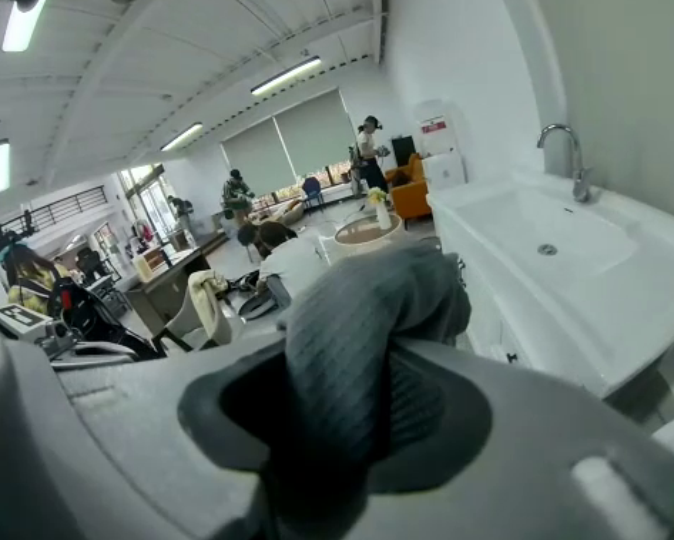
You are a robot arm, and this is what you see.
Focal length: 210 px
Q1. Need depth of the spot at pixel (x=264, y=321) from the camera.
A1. I'd say 1.97 meters.

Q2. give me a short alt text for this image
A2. wrist-camera view of a busy white room

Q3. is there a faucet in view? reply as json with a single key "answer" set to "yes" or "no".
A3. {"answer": "yes"}

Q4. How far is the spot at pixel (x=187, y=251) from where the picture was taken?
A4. I'd say 2.10 meters.

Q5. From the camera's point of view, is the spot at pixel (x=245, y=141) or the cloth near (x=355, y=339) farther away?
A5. That's the spot at pixel (x=245, y=141).

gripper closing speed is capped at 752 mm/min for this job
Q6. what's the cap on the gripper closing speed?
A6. the gripper closing speed is capped at 752 mm/min.

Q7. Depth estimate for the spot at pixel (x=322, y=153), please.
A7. Maybe 4.53 meters.

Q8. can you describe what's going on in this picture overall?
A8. it's a wide, tilted view of a bright room with white walls, long ceiling lights and several people spread around. there's a white sink with a chrome faucet on the right, and chairs, tables and equipment further back. in the foreground, something grey and textured sits at the opening of a grey device.

